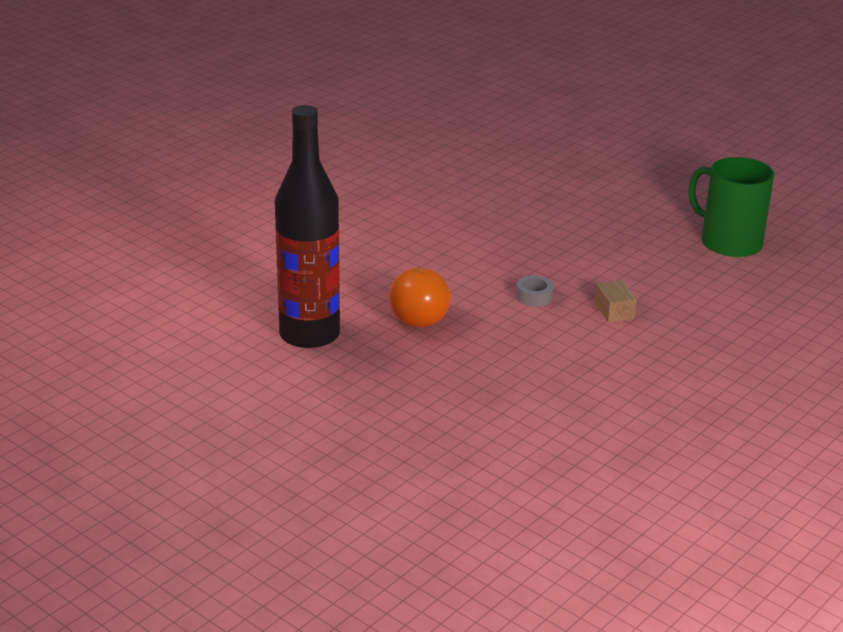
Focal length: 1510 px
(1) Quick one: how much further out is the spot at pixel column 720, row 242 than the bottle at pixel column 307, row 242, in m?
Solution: ~0.29 metres
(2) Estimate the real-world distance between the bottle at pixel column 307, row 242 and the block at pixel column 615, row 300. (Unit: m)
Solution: ~0.41 metres
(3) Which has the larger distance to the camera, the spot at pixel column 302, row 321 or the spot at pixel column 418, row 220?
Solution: the spot at pixel column 418, row 220
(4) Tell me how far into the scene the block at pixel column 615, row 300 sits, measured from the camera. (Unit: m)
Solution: ~1.91 metres
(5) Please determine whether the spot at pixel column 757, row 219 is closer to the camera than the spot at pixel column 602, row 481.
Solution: nope
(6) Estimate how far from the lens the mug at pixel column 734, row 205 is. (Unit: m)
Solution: ~2.03 metres
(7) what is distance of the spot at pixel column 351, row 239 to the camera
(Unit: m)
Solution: ~2.09 metres
